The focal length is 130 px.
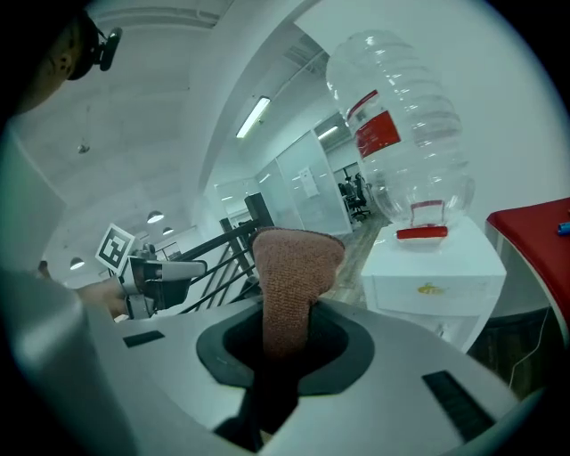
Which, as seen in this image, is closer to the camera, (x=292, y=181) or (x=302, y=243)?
(x=302, y=243)

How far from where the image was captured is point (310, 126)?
7.561 feet

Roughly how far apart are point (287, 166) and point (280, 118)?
3.727 ft

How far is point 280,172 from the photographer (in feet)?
10.862

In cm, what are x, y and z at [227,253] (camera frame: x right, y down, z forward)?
(-115.3, 45.8, 241.9)

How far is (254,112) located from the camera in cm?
194.8

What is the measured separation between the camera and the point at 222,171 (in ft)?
11.036

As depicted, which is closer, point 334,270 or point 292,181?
point 334,270

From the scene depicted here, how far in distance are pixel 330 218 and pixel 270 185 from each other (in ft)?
6.483

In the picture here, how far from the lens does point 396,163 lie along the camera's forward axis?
18.0 cm

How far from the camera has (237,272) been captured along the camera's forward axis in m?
2.471

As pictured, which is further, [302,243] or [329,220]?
[329,220]

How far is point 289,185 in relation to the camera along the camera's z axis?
3.306 m

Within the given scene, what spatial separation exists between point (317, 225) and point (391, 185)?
120.47 inches

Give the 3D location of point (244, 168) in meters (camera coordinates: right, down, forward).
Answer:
(-1.342, -1.875, 3.835)

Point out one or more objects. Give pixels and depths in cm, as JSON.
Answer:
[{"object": "cloth", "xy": [289, 277], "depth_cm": 7.5}]

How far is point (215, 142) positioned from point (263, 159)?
7.520 feet

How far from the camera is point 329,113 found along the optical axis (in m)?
1.963
